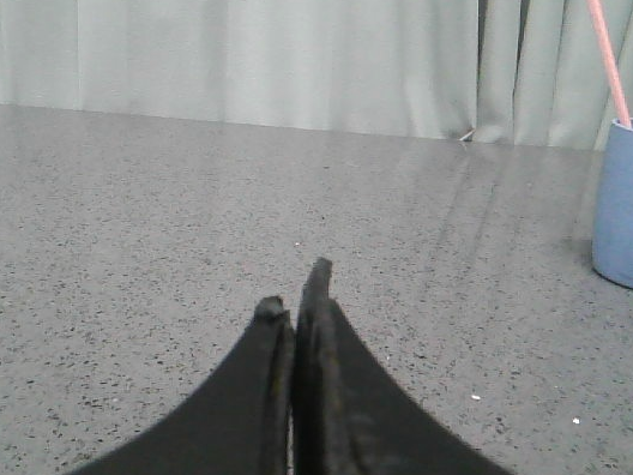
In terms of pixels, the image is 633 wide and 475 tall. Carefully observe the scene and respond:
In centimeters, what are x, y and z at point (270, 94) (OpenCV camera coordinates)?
(-6.1, -18.9, 76.5)

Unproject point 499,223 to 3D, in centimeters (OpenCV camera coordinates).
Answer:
(15.6, -1.2, 50.7)

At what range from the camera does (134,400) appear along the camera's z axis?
251mm

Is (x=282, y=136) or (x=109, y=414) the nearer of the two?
(x=109, y=414)

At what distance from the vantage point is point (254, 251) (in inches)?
15.86

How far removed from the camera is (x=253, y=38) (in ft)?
2.41

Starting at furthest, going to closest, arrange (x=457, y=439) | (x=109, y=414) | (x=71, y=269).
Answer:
(x=71, y=269)
(x=109, y=414)
(x=457, y=439)

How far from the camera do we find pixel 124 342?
28.9cm

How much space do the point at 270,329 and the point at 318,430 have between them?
0.076ft

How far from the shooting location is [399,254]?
423 millimetres

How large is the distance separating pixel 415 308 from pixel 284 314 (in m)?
0.25

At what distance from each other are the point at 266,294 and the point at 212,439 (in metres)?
0.28

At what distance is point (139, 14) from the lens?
2.322ft

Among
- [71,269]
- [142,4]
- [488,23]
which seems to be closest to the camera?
[71,269]

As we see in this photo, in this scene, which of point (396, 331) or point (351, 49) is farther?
point (351, 49)

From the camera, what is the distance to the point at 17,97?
740 millimetres

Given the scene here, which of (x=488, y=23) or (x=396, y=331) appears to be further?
(x=488, y=23)

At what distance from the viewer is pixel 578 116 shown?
81.6 centimetres

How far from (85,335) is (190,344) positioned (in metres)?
0.05

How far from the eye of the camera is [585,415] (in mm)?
274

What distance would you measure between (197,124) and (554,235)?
1.510 feet

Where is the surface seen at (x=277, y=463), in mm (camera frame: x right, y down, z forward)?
(-5, 27, 73)

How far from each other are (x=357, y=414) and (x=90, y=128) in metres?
0.67
